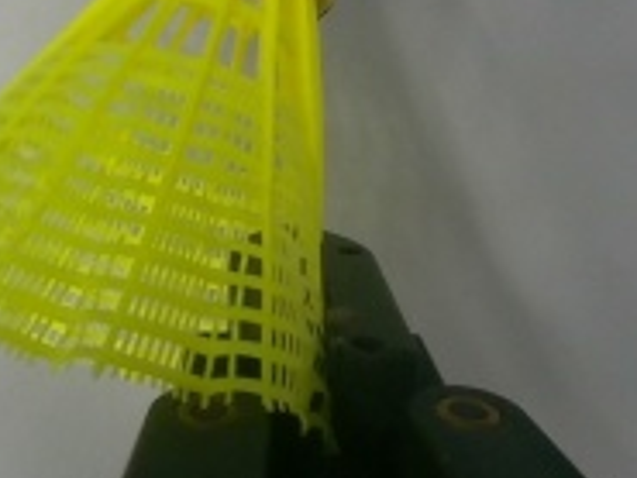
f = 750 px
Q: Where along the depth axis is the shuttlecock at x=160, y=187, counting from the camera, in meters? Number only.
A: 0.07
Q: Is the spot at x=470, y=204 further away from the camera than the spot at x=70, y=273? Write 1 for yes and 0 for no.
A: 1
Q: Does the spot at x=580, y=345 appear closer to the camera than the spot at x=301, y=462 in this picture? Write 1 for yes and 0 for no.
A: 0
Q: Let me know the depth of the spot at x=266, y=400. Answer in meters. Number only.
A: 0.07
